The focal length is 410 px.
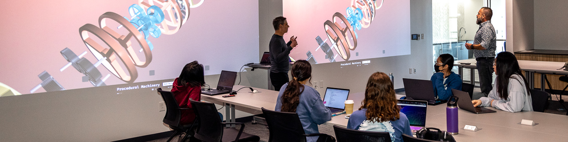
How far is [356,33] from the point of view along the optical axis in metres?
6.81

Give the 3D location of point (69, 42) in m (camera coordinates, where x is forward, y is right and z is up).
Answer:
(4.06, -2.11, 0.28)

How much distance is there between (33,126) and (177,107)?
1583mm

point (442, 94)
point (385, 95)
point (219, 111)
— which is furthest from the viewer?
point (219, 111)

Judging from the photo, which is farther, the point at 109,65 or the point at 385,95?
the point at 109,65

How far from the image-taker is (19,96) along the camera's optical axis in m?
3.87

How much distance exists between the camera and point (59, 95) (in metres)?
4.08

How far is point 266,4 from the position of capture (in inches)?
218

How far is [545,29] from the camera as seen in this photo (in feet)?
26.7

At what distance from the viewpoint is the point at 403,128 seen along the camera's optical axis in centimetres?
222

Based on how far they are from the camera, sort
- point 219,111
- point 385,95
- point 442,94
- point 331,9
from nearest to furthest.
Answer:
point 385,95 < point 442,94 < point 219,111 < point 331,9

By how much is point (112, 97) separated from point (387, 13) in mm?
4830

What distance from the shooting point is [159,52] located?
15.1 ft

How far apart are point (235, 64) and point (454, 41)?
5.64m

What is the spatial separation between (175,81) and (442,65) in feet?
8.03

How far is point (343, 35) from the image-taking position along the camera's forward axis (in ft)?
21.7

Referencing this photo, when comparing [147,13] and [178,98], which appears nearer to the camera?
[178,98]

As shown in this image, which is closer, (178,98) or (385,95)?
(385,95)

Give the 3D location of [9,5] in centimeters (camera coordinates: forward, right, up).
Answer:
(371, -247, 59)

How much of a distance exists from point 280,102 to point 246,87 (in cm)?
199

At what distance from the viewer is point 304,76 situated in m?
2.88

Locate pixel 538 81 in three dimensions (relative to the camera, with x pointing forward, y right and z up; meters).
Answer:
(7.53, 4.64, -0.20)

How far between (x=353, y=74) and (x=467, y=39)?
3.65 meters
